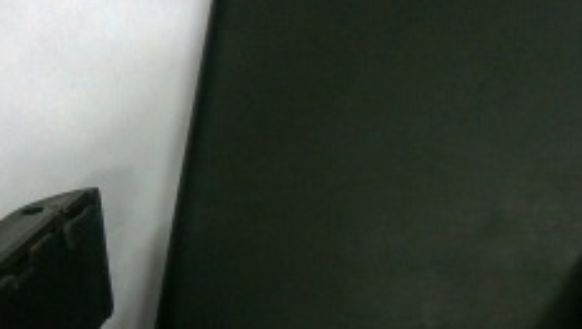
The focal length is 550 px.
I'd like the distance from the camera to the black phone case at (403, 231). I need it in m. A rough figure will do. 0.09 m
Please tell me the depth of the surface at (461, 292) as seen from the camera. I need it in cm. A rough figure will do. 9 cm
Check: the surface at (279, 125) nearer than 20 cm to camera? yes
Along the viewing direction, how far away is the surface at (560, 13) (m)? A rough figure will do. 0.10 m
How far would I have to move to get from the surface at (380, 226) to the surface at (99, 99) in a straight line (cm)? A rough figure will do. 6 cm
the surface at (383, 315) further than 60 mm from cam yes
